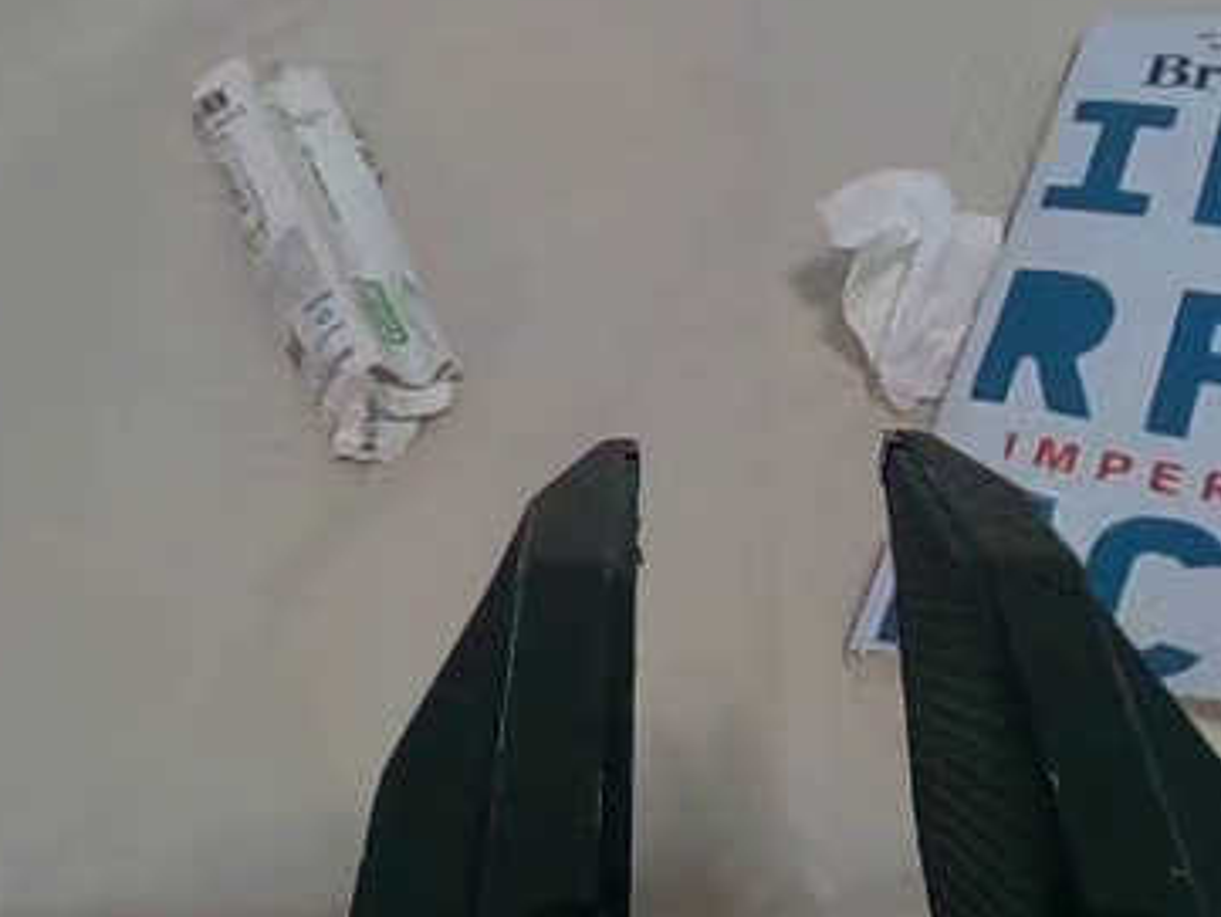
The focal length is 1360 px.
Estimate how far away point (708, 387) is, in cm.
31.8
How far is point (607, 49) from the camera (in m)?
0.398
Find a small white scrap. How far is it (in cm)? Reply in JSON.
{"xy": [329, 255], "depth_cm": 35.2}
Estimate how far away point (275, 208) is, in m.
0.369
